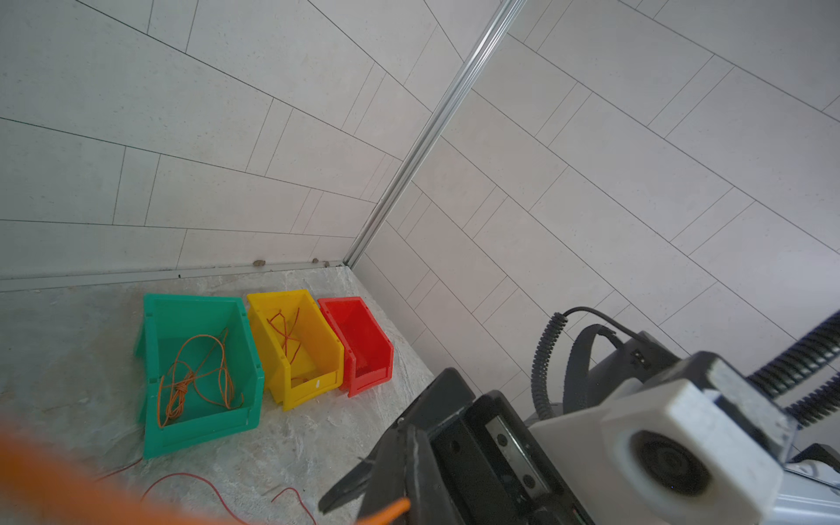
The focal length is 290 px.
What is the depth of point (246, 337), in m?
0.420
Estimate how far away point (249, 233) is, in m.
0.604
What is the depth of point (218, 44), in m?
0.381
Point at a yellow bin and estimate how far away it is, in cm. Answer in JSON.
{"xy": [313, 386], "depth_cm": 47.4}
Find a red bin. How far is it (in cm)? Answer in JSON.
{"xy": [368, 377], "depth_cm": 55.4}
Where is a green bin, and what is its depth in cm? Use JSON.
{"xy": [204, 427], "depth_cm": 35.2}
